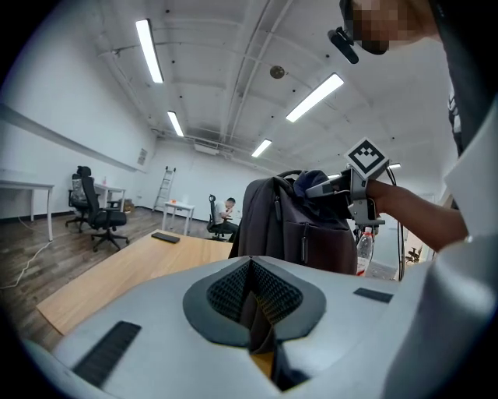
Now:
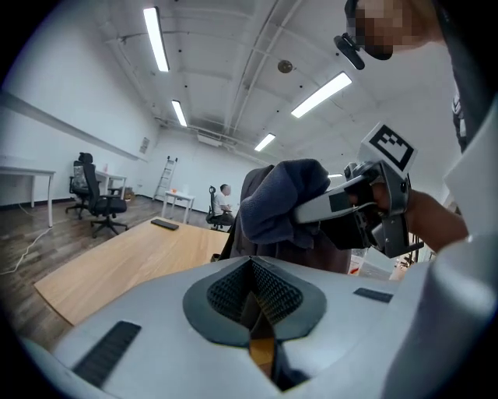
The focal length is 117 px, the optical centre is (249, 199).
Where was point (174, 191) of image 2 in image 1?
[174, 201]
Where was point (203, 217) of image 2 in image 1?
[204, 225]
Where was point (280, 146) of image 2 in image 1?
[277, 150]
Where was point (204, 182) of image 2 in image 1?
[203, 191]
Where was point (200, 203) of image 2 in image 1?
[200, 212]
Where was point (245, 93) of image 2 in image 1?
[239, 101]
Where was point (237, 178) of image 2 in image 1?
[236, 185]
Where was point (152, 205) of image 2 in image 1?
[152, 216]
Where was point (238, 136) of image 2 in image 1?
[235, 144]
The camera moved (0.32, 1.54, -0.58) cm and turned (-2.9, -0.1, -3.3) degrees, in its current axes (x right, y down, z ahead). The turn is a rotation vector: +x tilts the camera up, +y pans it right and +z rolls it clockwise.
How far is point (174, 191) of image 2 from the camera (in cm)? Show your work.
Same point in image 1: (174, 201)
Lens distortion: too large to triangulate
Depth ~ 239.4 cm
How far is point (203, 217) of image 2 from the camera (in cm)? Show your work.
Same point in image 1: (204, 225)
Lens distortion: small
With the camera's turn undone = (204, 225) rotated by (2.9, 0.1, 3.3) degrees = (203, 216)
Shift in y = 216 - 217 = -1 px, too small to triangulate
Depth ~ 405.1 cm
